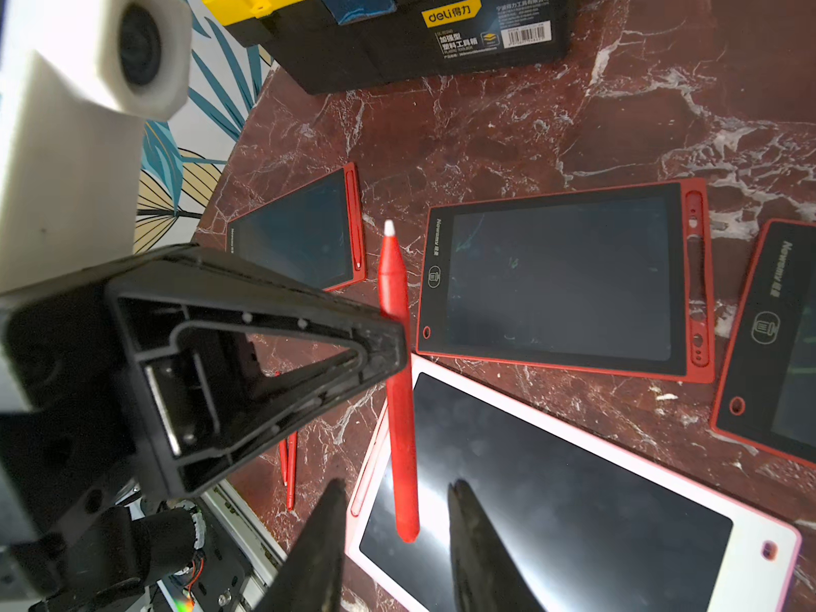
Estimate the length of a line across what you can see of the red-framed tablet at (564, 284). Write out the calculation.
Actual size ≈ 14.2 cm
Edge pixels: (562, 193), (566, 368)
Size in the image = √((566 − 562)² + (368 − 193)²) = 175 px
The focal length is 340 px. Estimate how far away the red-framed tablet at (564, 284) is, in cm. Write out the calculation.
Distance = focal length × actual size ÷ size in the image = 340 × 14.2 ÷ 175 = 27.6 cm
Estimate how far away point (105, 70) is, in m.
0.081
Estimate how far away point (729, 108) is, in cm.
26.4
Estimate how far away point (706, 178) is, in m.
0.263
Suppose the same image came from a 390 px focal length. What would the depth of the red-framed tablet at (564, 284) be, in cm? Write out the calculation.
Distance = focal length × actual size ÷ size in the image = 390 × 14.2 ÷ 175 = 31.6 cm
